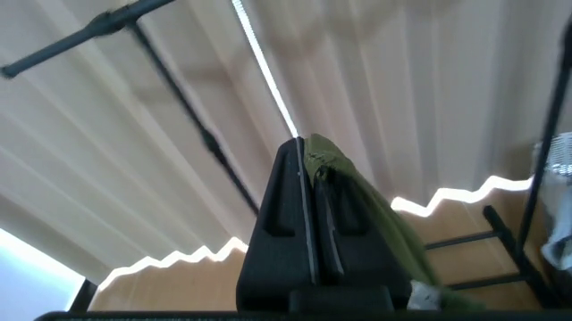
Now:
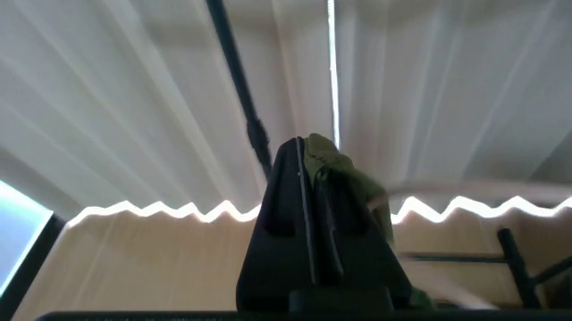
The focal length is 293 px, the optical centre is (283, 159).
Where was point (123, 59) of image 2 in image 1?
[123, 122]
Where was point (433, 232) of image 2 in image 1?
[423, 225]
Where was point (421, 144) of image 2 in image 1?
[374, 141]
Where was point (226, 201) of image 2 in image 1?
[233, 237]
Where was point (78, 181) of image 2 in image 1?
[103, 243]
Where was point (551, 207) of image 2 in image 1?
[527, 178]
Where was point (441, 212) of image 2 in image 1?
[426, 206]
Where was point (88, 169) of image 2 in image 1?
[110, 228]
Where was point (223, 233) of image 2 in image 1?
[235, 267]
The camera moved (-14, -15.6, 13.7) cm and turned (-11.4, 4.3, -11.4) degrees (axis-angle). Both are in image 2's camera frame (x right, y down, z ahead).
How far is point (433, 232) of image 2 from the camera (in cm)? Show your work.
Match in image 1: (423, 225)
Lens distortion: small
With the camera's turn undone = (423, 225) rotated by (11.4, -4.3, 11.4) degrees = (384, 187)
Parallax in x = 384 − 433 = -49 px
Pixels from centre = 384 − 283 = 101 px
Depth = (focal length × move right − pixels from centre × move ahead) ÷ parallax = (293 × (-14) − 101 × 13.7) ÷ (-49) = (-4102 − 1383.7) ÷ (-49) = -5485.7 ÷ (-49) = 112.0 cm
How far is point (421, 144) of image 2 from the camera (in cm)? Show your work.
Match in image 1: (374, 141)
Lens distortion: small
With the camera's turn undone = (374, 141) rotated by (11.4, -4.3, 11.4) degrees = (360, 99)
Parallax in x = 360 − 421 = -61 px
Pixels from centre = 360 − 283 = 77 px
Depth = (focal length × move right − pixels from centre × move ahead) ÷ parallax = (293 × (-14) − 77 × 13.7) ÷ (-61) = (-4102 − 1054.9) ÷ (-61) = -5156.9 ÷ (-61) = 84.5 cm
